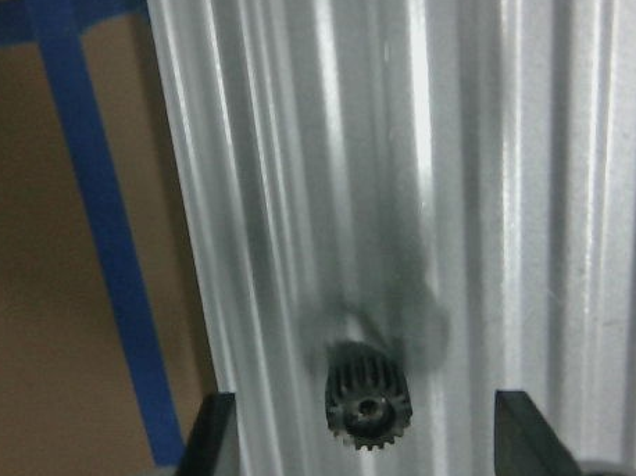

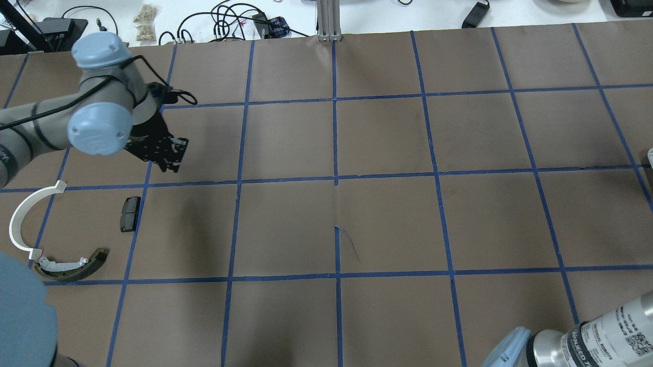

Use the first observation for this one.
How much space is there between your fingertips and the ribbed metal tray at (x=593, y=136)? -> 8.8 cm.
